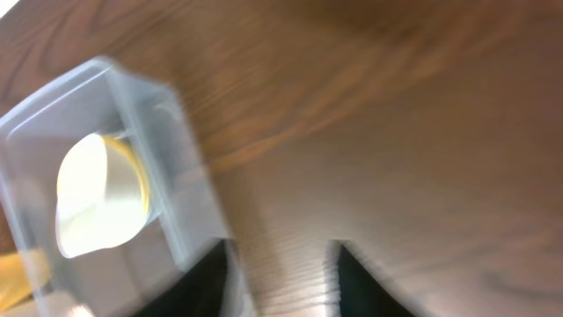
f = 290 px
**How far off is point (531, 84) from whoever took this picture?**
23.2 centimetres

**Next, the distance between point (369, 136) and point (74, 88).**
28.1 centimetres

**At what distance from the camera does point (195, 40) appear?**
32.2 centimetres

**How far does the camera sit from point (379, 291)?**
6.3 centimetres

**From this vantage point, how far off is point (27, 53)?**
40.4 centimetres

